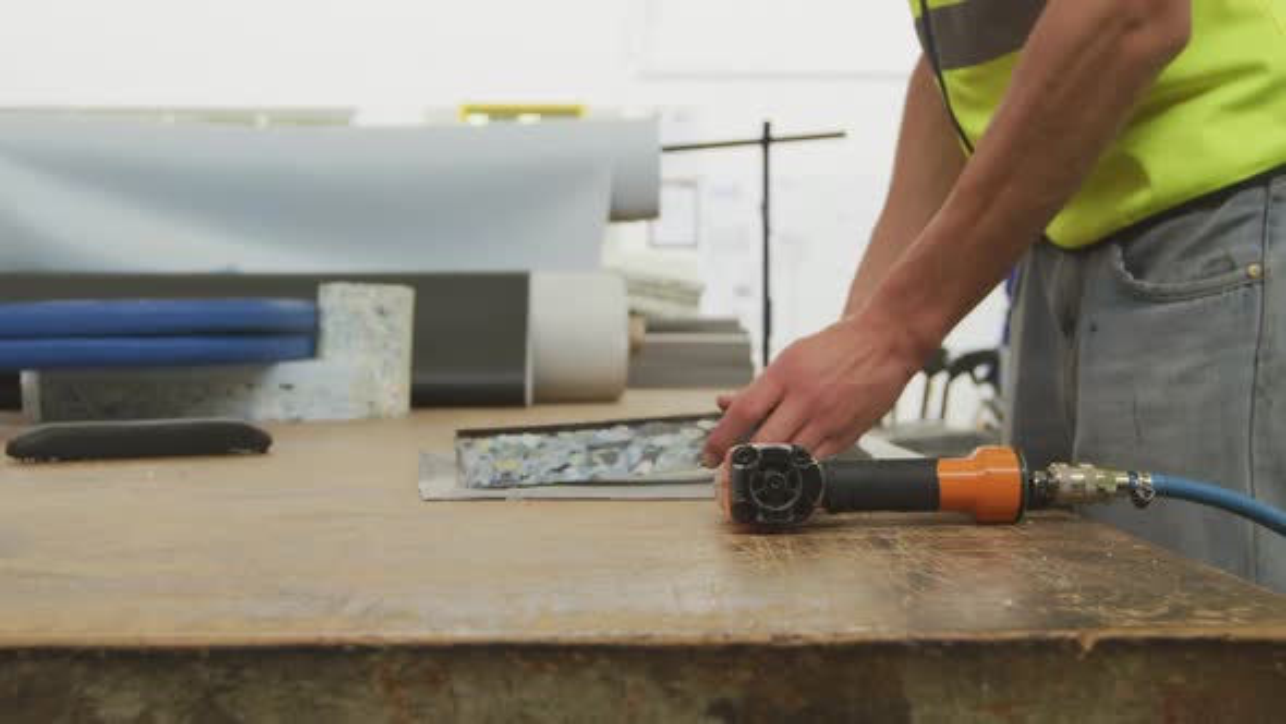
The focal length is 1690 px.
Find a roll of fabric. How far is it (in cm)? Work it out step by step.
Pixel: (578, 336)
Endpoints: (578, 273), (578, 400)
Size in the image = 400 - 273 = 127 px
Real size ≈ 13.9 cm
Distance = focal length · real size / size in the image = 1690 · 13.9 / 127 = 185.0 cm
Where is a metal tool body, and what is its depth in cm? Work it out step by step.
Pixel: (870, 485)
Endpoints: (718, 485), (1032, 485)
Size in the image = 1032 - 718 = 314 px
Real size ≈ 18.8 cm
Distance = focal length · real size / size in the image = 1690 · 18.8 / 314 = 101.2 cm
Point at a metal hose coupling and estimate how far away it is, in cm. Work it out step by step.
Pixel: (1082, 485)
Endpoints: (1034, 483), (1130, 485)
Size in the image = √((1130 - 1034)² + (485 - 483)²) = 96 px
Real size ≈ 5.7 cm
Distance = focal length · real size / size in the image = 1690 · 5.7 / 96 = 100.3 cm
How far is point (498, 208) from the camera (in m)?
1.96
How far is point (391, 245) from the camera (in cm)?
194.1
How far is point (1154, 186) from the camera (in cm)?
127.8
